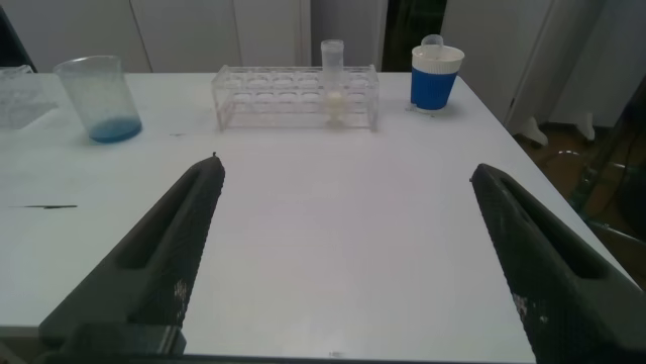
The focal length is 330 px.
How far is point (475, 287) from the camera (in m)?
0.284
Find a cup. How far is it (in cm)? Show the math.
Location: (91, 75)
Opposite edges: (84, 57), (112, 142)
Span in pixels = sqrt((112 - 84)^2 + (142 - 57)^2) = 89 px
Actual span ≈ 11.9 cm
Distance from the camera = focal length * actual span / span in pixels = 330 * 11.9 / 89 = 44.1 cm
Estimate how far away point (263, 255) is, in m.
0.314
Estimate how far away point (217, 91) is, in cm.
47.6
